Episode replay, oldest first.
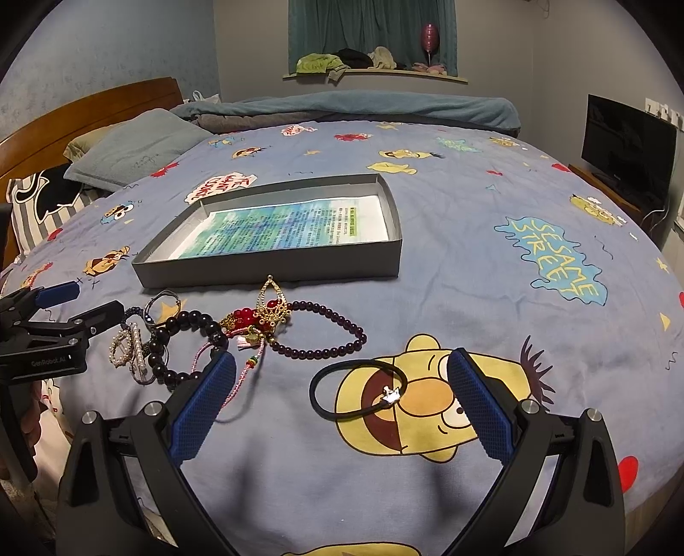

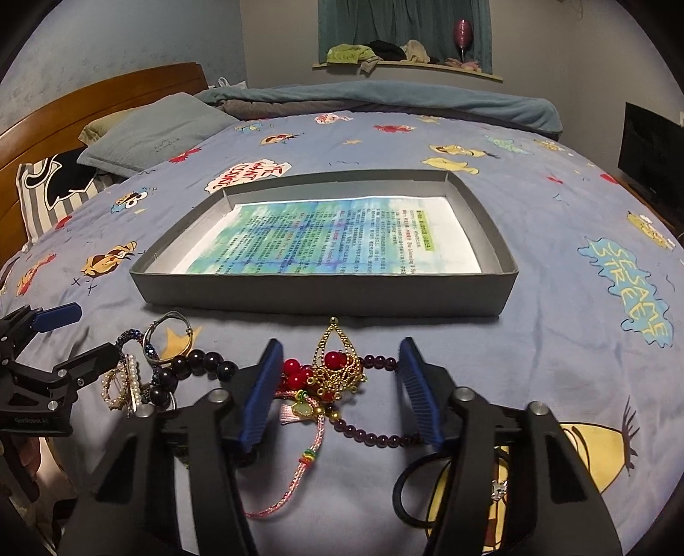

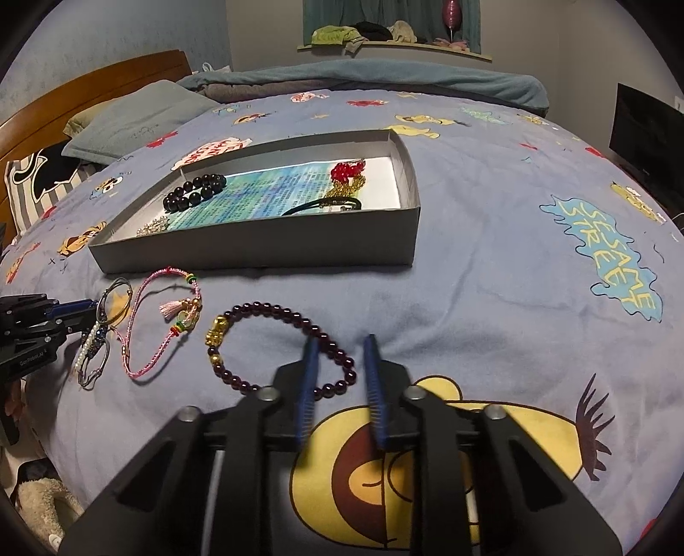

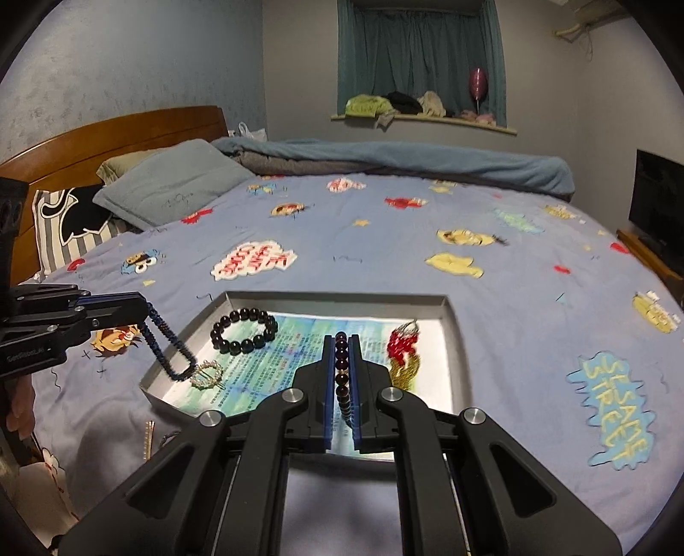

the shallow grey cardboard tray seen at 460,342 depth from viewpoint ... 22.0 cm
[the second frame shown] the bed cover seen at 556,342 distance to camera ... 12.3 cm
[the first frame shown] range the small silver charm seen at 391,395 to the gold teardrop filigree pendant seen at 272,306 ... 11.1 cm
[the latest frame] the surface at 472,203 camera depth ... 72.3 cm
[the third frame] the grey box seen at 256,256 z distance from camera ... 15.3 cm
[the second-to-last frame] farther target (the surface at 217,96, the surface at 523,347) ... the surface at 217,96
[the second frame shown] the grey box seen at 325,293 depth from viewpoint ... 15.5 cm
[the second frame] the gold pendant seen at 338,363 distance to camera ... 12.5 cm
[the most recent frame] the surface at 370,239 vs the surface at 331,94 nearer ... the surface at 370,239
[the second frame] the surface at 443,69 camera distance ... 151.9 cm
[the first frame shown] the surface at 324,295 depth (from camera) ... 21.8 cm
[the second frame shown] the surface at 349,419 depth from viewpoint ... 11.8 cm
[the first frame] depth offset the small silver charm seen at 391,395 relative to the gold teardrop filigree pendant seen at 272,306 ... -4.5 cm
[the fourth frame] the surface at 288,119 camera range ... 210.3 cm
